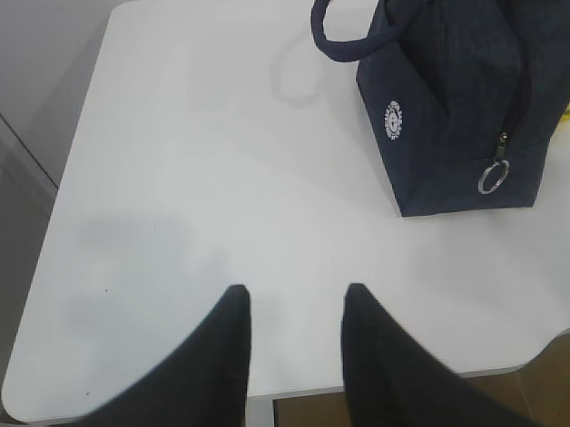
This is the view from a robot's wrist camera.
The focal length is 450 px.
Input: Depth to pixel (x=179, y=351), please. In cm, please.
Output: 8.6
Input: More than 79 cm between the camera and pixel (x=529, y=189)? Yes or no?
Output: no
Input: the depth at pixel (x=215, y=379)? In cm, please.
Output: 7.6
